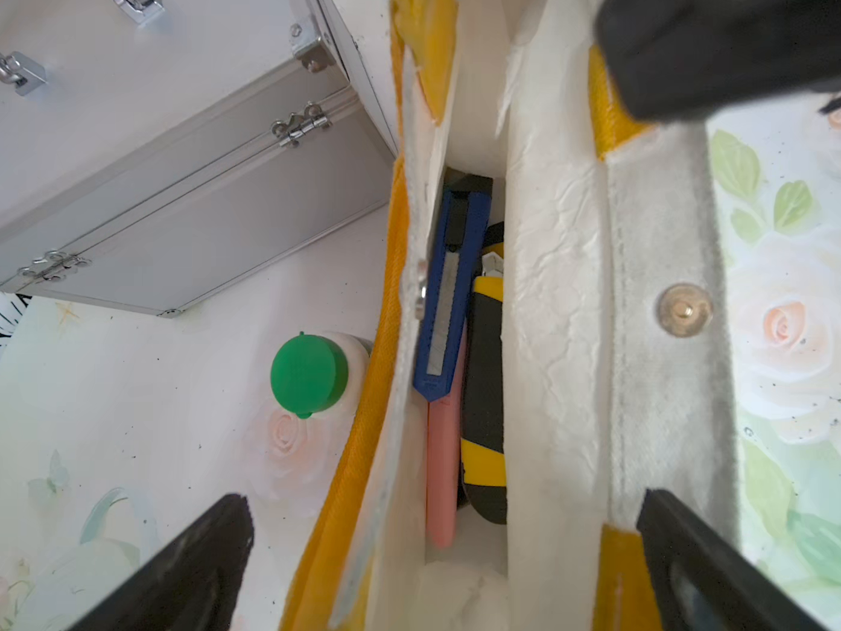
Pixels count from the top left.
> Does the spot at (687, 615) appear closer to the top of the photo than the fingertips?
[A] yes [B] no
[B]
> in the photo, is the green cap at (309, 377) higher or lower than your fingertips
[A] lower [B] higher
[B]
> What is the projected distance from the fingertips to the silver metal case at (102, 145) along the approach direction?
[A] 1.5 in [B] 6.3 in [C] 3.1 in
[B]
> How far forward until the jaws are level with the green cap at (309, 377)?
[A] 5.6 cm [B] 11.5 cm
[B]
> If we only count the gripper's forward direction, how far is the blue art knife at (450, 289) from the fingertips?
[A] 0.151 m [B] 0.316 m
[A]
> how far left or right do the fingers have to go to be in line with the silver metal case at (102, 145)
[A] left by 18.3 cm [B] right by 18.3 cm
[A]
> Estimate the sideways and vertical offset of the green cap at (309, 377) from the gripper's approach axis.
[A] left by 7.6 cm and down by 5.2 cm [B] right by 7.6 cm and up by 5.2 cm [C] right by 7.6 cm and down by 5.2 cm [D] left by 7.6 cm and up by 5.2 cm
[A]
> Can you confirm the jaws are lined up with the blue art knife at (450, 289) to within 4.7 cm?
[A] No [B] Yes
[B]
